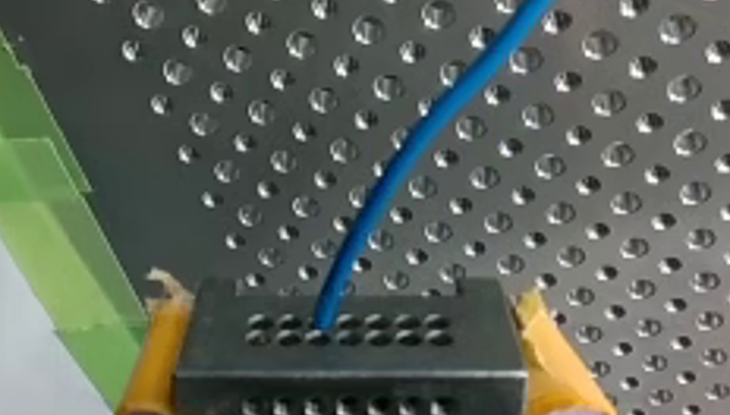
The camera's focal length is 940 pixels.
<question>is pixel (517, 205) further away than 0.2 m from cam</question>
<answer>Yes.</answer>
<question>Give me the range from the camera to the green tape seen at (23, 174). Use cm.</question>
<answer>31.7 cm.</answer>
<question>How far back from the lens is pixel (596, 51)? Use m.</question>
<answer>0.270 m.</answer>
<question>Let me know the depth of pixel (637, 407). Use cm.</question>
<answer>37.2 cm.</answer>
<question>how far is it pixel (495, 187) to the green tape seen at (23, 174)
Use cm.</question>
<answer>15.8 cm.</answer>
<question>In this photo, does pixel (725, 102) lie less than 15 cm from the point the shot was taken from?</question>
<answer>No.</answer>
